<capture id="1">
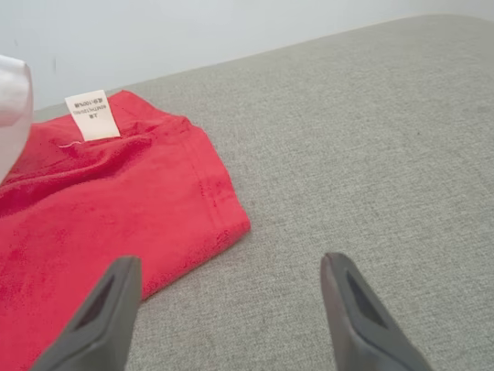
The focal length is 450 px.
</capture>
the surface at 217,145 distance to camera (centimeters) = 29.6
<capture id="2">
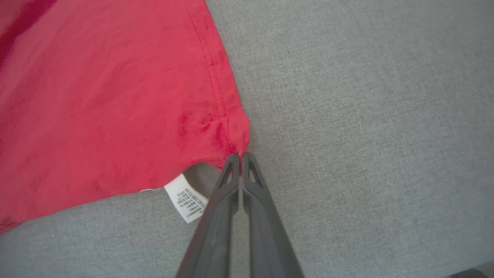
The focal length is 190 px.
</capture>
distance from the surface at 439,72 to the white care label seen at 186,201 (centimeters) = 20.5
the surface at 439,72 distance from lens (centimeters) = 13.3
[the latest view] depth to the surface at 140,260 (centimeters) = 13.1
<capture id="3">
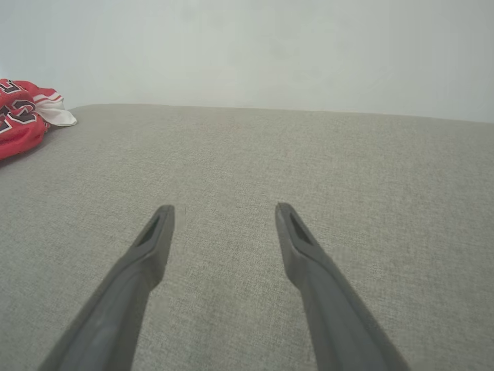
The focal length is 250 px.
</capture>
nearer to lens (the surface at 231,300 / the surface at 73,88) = surface at 231,300
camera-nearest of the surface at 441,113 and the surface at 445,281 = surface at 445,281
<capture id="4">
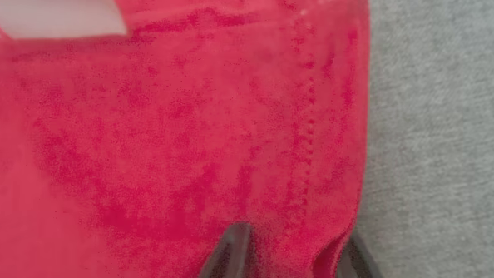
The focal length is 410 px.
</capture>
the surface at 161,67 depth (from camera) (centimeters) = 12.0
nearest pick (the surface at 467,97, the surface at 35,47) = surface at 467,97
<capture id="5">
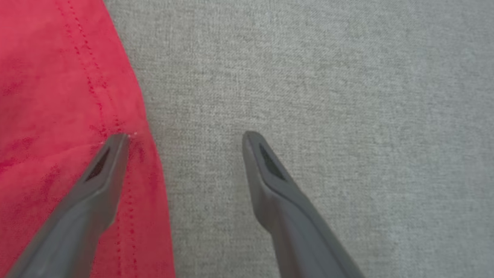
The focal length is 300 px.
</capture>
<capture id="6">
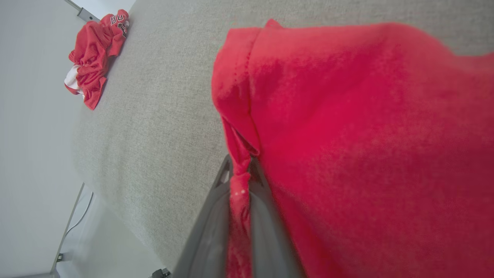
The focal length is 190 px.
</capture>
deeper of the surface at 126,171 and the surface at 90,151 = surface at 90,151
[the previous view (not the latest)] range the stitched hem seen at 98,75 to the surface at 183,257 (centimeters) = 7.5
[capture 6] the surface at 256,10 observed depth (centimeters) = 15.9
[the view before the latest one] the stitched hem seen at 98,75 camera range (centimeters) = 10.6
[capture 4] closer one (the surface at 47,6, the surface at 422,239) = surface at 422,239
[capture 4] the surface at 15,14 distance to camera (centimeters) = 11.6
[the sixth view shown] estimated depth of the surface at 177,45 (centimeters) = 21.8
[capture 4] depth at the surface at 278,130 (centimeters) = 10.8
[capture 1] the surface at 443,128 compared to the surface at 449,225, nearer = surface at 449,225
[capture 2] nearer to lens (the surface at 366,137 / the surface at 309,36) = surface at 366,137
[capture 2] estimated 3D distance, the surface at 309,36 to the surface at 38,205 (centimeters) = 26.0
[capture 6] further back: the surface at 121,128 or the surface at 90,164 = surface at 90,164
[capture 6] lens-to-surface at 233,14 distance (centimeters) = 17.5
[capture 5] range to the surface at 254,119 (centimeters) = 12.1
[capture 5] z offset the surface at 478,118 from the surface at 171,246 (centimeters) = 6.5
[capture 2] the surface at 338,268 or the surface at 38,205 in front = surface at 338,268
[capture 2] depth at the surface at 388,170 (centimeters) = 12.5
